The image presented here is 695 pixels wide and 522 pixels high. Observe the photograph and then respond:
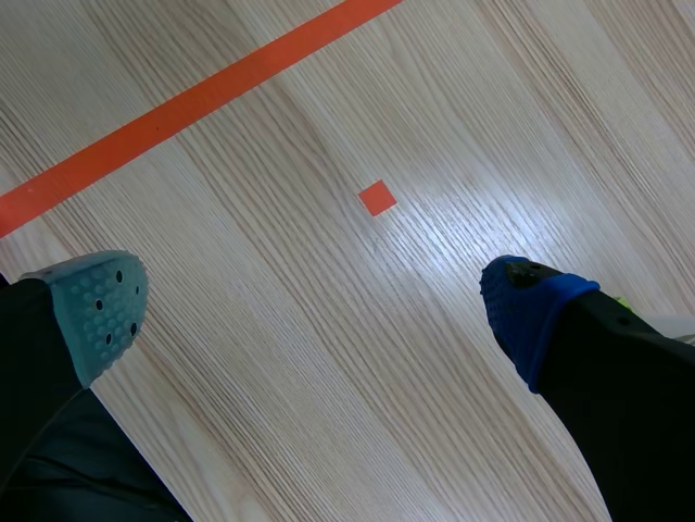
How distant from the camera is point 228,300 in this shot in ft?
0.87

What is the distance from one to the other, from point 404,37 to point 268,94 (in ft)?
0.36

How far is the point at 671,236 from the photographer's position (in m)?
0.34

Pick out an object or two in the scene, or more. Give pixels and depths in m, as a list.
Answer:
- small orange square (377,197): 0.293 m

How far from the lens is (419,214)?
0.978 feet

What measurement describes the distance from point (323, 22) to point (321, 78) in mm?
42

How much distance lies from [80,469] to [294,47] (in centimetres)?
44.1

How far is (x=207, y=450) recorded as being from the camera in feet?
0.84

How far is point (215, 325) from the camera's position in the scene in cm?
26.3

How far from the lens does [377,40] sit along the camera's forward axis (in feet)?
0.99

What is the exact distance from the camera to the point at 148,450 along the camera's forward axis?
24.8cm

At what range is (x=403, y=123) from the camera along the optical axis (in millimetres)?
302

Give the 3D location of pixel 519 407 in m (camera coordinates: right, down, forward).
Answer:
(0.118, 0.106, 0.301)

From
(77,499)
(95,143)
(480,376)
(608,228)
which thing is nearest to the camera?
(95,143)

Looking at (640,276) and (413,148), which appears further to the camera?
(640,276)

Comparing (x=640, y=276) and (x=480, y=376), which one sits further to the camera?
(x=640, y=276)

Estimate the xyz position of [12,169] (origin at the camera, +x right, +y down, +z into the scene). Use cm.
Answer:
(-20.1, -5.3, 24.6)

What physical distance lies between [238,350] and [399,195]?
0.15 m
